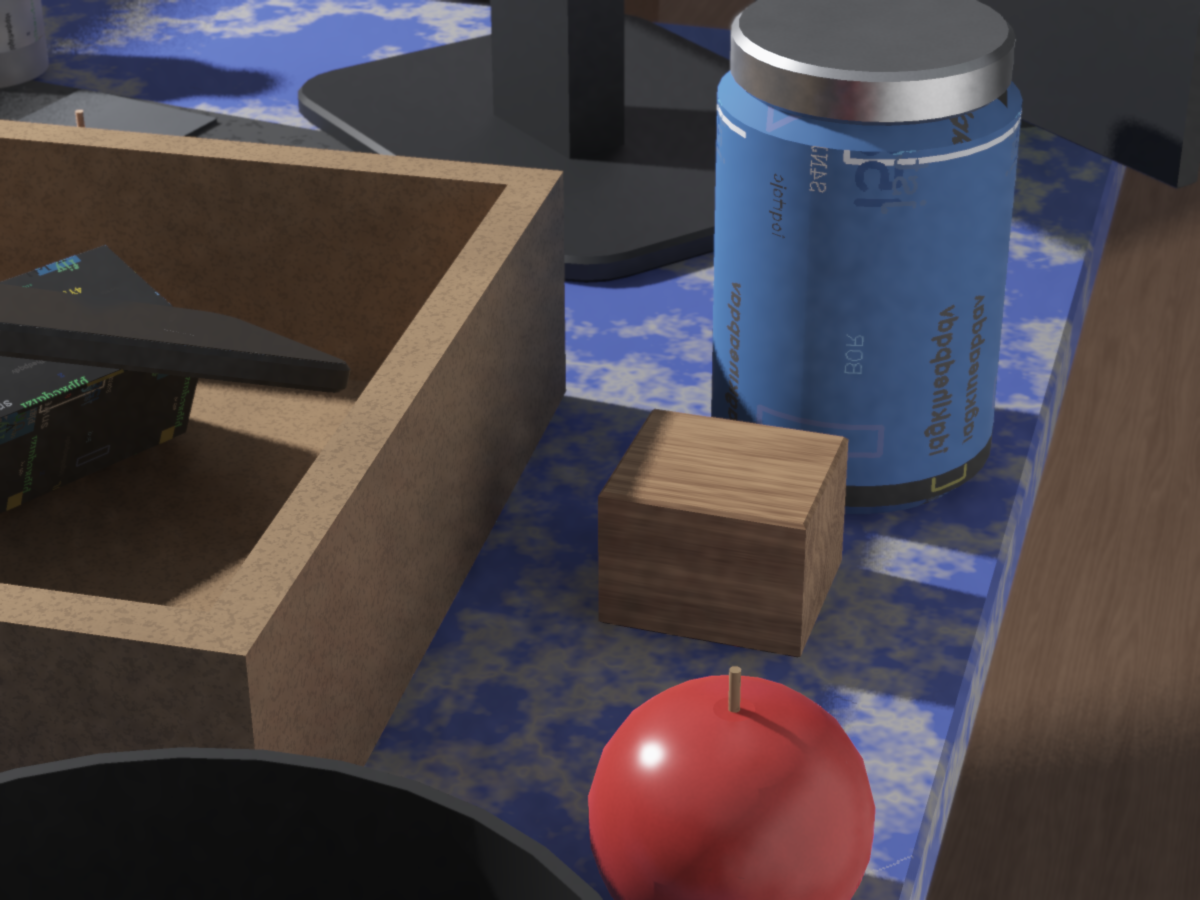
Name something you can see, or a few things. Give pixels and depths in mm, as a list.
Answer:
- monitor (667, 117): 908 mm

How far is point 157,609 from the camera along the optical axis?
1.602ft

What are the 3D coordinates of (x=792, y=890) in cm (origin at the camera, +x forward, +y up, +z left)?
(47.6, -9.1, -4.0)

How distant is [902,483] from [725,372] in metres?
0.060

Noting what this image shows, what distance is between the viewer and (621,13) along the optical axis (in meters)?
0.857

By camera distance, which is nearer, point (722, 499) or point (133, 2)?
point (722, 499)

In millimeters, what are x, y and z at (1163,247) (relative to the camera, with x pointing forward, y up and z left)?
(2460, 216, -600)

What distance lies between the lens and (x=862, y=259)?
24.42 inches

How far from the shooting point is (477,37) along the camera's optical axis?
98.9 cm

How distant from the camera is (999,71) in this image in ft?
2.017

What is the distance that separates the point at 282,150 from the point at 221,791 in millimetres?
330

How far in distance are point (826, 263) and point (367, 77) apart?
375mm

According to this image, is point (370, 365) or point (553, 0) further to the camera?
point (553, 0)

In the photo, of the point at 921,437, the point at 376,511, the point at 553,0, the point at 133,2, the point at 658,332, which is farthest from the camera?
the point at 133,2

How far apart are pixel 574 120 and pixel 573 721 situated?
0.343 meters

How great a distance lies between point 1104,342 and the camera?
2.268 m

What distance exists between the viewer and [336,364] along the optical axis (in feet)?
2.034

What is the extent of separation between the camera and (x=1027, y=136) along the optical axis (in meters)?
0.915
